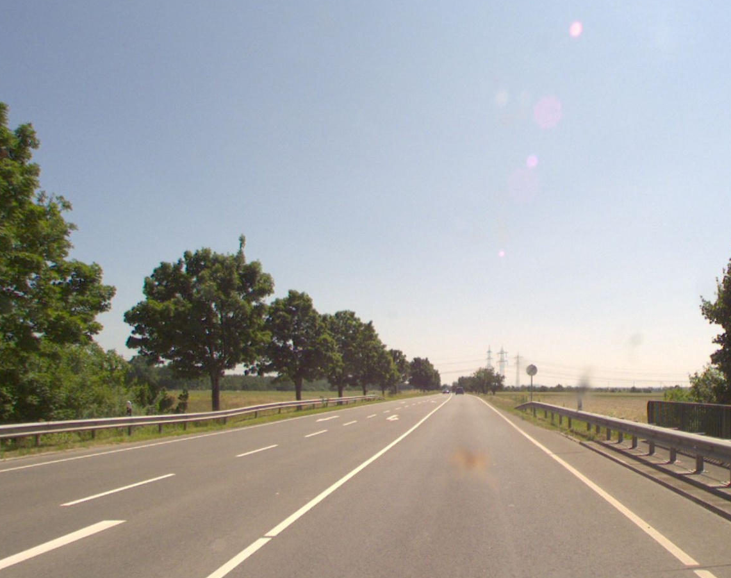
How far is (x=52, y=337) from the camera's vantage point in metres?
17.5

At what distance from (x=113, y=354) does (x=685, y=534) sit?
4257cm

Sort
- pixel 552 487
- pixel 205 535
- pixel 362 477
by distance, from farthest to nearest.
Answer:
pixel 362 477 > pixel 552 487 > pixel 205 535

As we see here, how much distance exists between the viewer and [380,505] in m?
7.54

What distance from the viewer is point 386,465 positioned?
11.6m

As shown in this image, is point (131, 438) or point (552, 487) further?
point (131, 438)

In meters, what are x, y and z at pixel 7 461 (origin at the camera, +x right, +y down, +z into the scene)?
(-7.84, 3.88, 14.85)

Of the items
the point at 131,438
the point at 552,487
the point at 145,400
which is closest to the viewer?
the point at 552,487

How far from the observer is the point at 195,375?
3280 cm

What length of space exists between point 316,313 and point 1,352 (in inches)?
1167

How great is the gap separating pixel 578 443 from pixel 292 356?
113 ft

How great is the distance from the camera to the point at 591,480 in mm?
8773

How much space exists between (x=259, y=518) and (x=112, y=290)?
14152 mm

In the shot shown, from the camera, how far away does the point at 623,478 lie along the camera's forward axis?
8.86m

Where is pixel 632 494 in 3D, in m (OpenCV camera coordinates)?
(3.50, 2.64, 7.47)

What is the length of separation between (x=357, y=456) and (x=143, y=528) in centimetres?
709

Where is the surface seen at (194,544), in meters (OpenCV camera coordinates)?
(-1.61, 2.44, 6.02)

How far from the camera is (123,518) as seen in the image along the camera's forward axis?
745 centimetres

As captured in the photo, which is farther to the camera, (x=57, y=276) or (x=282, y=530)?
(x=57, y=276)

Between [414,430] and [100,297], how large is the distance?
10644 mm

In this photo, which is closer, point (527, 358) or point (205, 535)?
point (205, 535)

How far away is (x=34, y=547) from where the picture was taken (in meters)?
6.17

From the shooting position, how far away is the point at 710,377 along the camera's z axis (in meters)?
19.9
